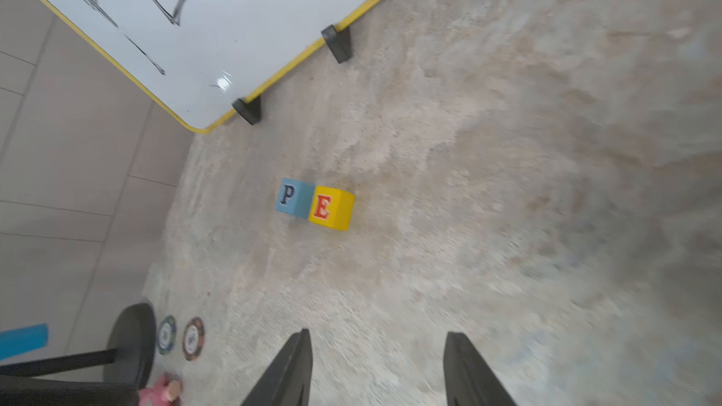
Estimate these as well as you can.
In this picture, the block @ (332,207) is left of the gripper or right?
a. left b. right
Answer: a
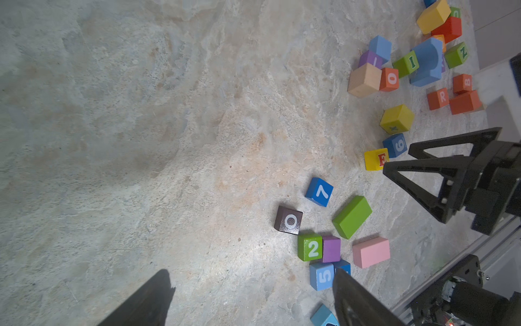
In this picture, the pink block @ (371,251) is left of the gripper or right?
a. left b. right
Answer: b
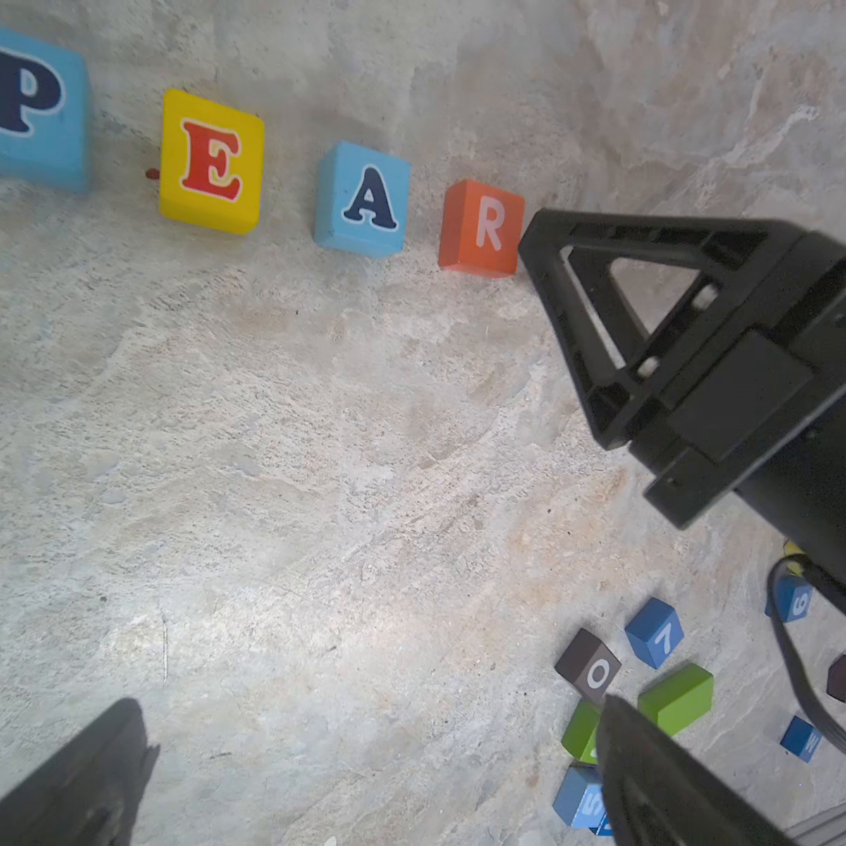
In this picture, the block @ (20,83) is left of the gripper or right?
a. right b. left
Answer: b
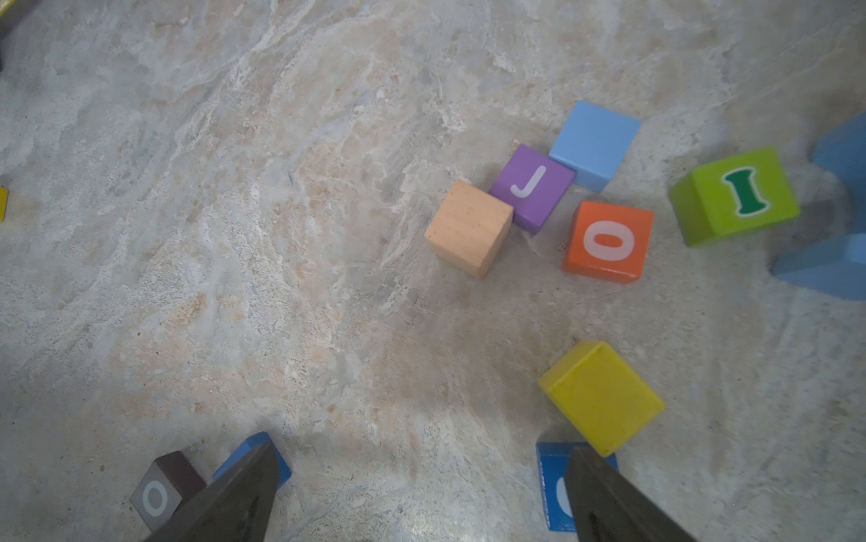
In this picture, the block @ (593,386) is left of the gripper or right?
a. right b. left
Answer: a
